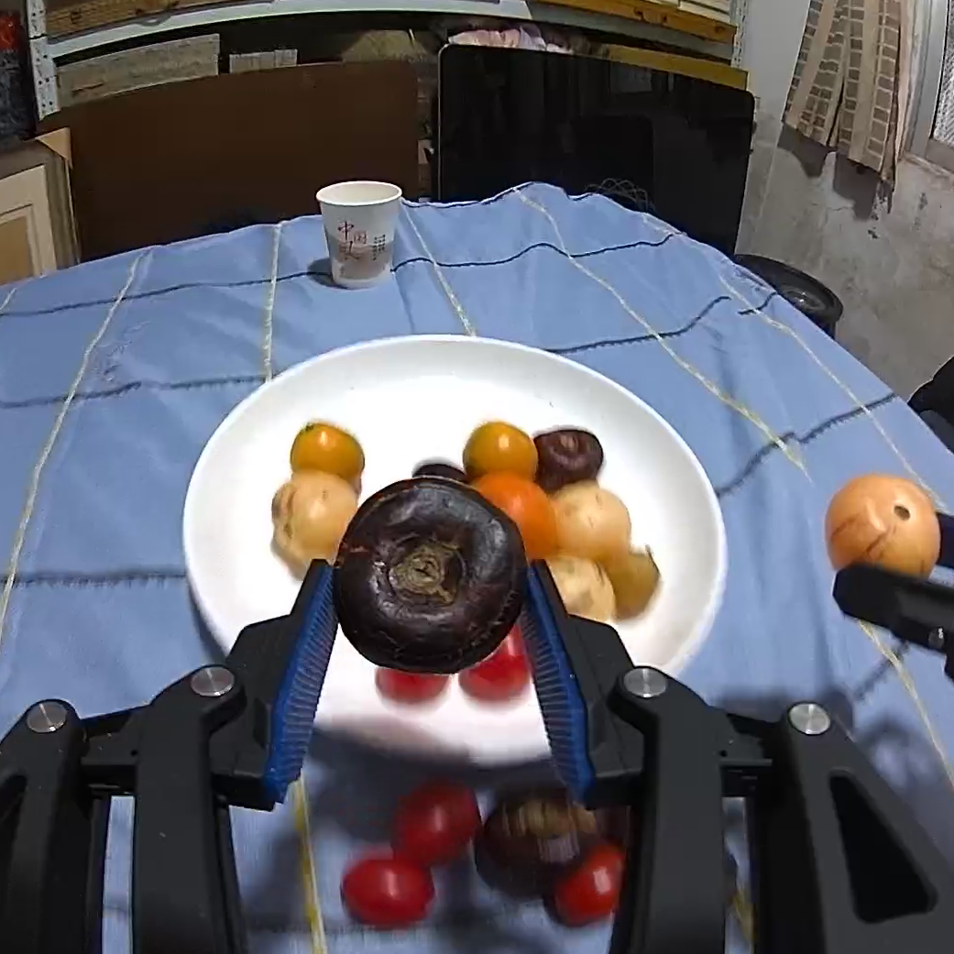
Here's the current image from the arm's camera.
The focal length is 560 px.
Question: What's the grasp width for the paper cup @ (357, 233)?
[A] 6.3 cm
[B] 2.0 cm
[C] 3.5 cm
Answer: [A]

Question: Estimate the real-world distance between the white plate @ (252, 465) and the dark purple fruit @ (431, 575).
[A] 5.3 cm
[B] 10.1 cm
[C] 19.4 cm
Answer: [C]

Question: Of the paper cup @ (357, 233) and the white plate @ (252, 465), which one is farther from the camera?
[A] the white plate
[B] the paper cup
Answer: [B]

